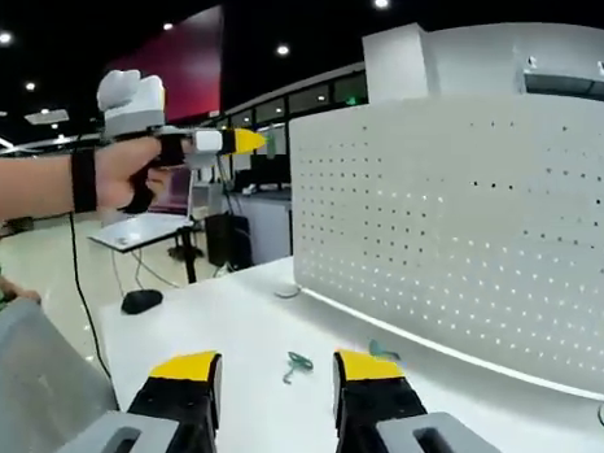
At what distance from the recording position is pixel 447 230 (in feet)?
1.124

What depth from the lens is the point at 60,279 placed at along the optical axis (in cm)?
224.0

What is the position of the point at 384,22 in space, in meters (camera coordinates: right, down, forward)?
(1.060, -2.439, 2.531)

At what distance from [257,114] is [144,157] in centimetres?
554.4

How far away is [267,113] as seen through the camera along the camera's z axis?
5048 millimetres

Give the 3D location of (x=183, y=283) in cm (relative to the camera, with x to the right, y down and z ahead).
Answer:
(-112.4, 55.1, 240.5)

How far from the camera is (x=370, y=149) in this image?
41.8 centimetres

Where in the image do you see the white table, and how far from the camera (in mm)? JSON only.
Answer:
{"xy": [248, 334], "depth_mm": 436}

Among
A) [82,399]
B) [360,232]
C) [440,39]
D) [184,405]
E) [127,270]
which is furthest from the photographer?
[127,270]

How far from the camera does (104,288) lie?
2.187m

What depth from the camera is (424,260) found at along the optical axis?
378 mm

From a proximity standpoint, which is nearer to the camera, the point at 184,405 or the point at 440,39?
the point at 184,405

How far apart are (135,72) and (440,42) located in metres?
3.136

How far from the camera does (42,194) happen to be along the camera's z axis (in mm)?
162

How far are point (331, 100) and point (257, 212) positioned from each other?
2.428 metres

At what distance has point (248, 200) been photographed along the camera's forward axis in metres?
2.745

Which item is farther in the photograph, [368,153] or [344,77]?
[344,77]

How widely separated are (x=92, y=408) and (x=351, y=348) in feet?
1.245
